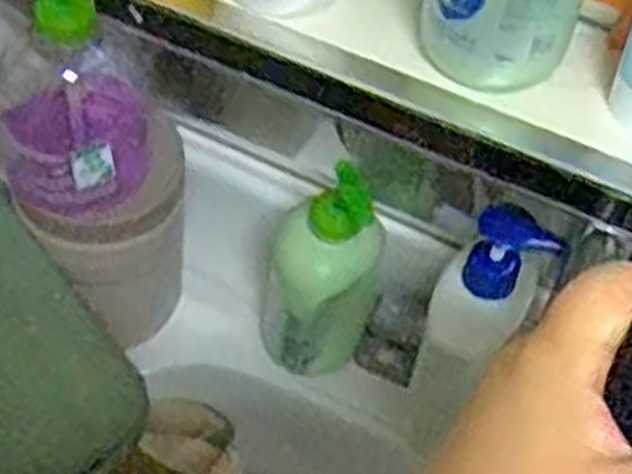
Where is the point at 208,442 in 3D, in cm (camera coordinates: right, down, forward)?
(-7.2, 13.9, 68.9)

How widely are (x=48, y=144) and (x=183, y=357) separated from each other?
19.6 centimetres

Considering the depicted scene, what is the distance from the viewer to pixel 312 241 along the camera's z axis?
0.615 m

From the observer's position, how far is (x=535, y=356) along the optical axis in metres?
0.304

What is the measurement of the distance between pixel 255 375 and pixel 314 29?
0.287 metres

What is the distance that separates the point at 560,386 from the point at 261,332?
43.6 cm

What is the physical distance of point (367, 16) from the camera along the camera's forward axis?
1.697 feet

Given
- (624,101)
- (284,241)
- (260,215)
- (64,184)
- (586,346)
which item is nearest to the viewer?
(586,346)

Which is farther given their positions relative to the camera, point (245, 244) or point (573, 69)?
point (245, 244)

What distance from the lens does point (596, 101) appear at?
484 mm

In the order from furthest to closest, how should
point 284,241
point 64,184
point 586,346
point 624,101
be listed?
point 284,241 → point 64,184 → point 624,101 → point 586,346

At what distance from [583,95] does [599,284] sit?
199 millimetres

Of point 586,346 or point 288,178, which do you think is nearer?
point 586,346

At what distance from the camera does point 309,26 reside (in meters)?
0.514

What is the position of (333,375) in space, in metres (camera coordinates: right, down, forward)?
(0.012, 0.096, 0.709)

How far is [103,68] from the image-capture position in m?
0.573

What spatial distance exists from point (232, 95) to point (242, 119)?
0.070ft

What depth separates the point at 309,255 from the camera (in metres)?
0.619

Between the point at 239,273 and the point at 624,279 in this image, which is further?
the point at 239,273

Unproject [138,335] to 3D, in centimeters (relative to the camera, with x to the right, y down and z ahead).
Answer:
(-12.4, 6.8, 70.8)

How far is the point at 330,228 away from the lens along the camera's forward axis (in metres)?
0.604

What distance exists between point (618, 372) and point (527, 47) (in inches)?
7.78

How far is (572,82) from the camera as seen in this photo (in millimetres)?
486
